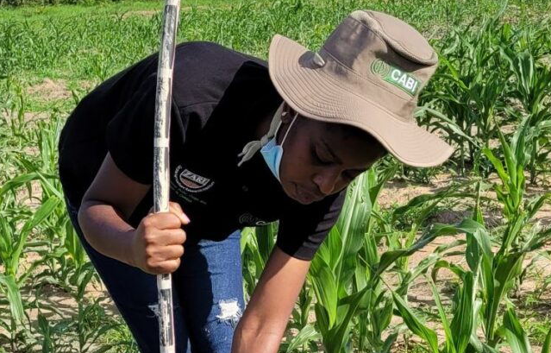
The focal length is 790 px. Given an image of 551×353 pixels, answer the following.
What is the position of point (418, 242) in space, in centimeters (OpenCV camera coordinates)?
(33, 15, 186)

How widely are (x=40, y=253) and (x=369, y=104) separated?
2.13 meters

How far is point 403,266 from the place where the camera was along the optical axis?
2.87 m

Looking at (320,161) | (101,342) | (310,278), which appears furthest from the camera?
(101,342)

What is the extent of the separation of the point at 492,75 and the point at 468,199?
2.73 feet

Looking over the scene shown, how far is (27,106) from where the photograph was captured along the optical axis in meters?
6.53

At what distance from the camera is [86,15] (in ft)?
65.2

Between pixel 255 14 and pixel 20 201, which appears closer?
pixel 20 201

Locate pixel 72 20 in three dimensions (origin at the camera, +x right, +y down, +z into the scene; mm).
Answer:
(-3876, -2984, 15114)

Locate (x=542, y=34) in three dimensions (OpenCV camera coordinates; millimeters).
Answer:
(1728, -920, 5244)

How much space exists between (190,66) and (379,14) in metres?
0.36

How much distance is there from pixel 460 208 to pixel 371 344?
1769mm

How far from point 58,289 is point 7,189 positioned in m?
0.56

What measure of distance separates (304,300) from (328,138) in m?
1.35

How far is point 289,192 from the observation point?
133 centimetres

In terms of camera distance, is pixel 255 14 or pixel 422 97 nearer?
pixel 422 97

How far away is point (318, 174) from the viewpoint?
127 centimetres

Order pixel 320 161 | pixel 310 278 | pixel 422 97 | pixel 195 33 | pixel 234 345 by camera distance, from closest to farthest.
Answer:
pixel 320 161 → pixel 234 345 → pixel 310 278 → pixel 422 97 → pixel 195 33

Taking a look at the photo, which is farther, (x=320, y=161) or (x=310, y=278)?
(x=310, y=278)

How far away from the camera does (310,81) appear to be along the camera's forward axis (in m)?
1.25

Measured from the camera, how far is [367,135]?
1.23 metres

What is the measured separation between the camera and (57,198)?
2.80 m

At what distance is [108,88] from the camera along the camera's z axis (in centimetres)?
165
